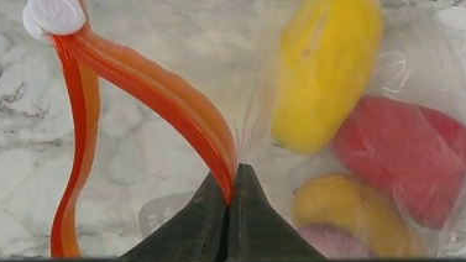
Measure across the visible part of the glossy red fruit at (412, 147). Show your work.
Physical size ≈ 6.3 cm
Endpoints: (381, 190), (439, 112)
Size in the image = √((439 - 381)² + (190 - 112)²) = 97 px
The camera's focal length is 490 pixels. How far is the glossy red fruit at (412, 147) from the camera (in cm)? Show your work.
Distance = focal length · physical size / size in the image = 490 · 6.3 / 97 = 31.8 cm
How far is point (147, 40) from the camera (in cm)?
38.3
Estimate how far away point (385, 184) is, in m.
0.295
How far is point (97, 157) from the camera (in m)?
0.395
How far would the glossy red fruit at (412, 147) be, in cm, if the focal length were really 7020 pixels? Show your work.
Distance = focal length · physical size / size in the image = 7020 · 6.3 / 97 = 455.9 cm
